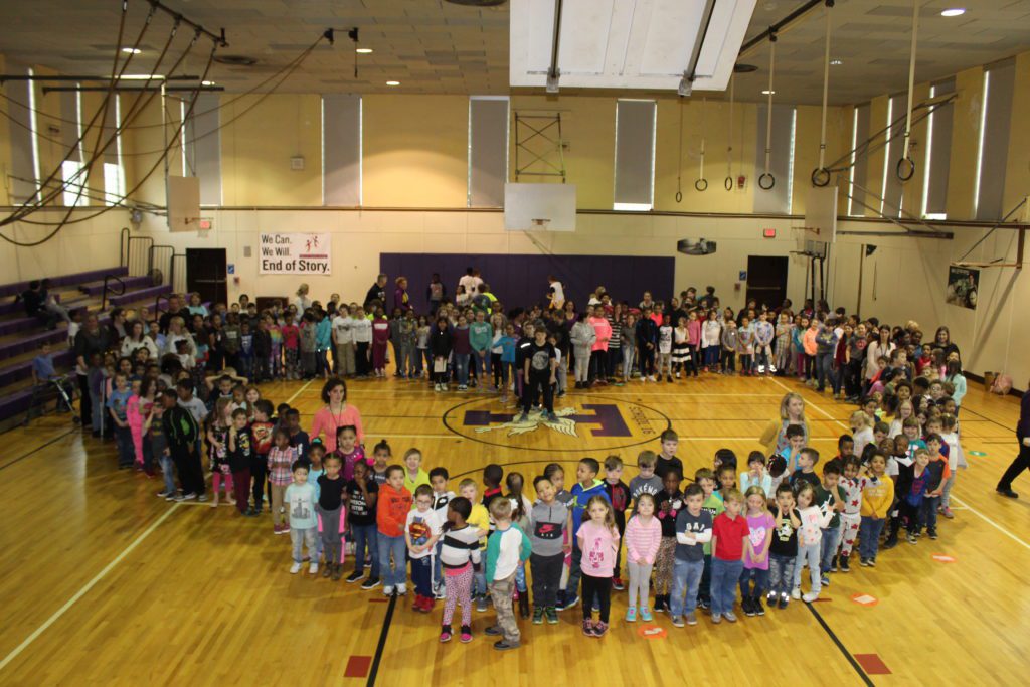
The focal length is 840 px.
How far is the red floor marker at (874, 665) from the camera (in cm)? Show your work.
Opposite edges: (853, 655), (890, 672)
Physical size parallel to the image plane: about 31.6 cm
Size in the image = sqrt((890 - 853)^2 + (672 - 655)^2) = 41 px
Depth = focal length * physical size / size in the image = 840 * 31.6 / 41 = 647.4 cm
